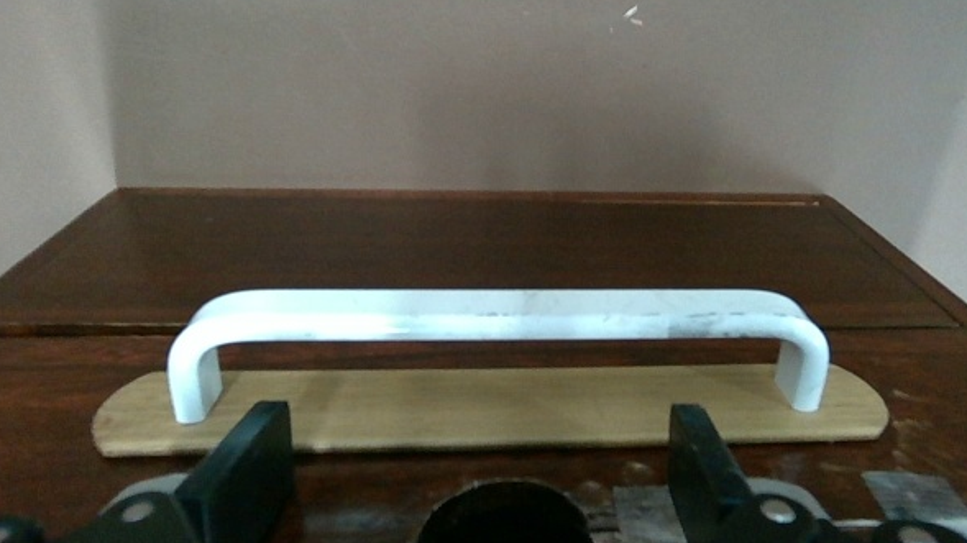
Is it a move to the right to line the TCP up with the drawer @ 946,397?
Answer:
Yes.
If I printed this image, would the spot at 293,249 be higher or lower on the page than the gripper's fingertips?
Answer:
Higher.
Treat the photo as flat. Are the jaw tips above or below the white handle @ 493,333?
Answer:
Below.
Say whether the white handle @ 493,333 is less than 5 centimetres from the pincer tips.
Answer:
Yes.
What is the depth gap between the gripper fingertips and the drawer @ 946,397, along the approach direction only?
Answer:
Around 0.019 metres.
